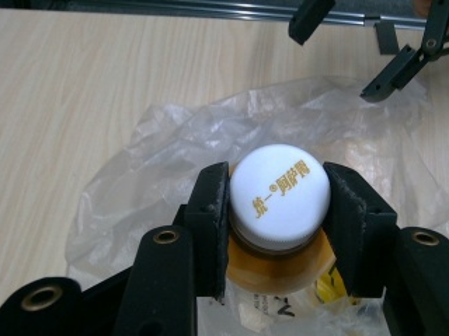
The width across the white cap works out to 30 mm.
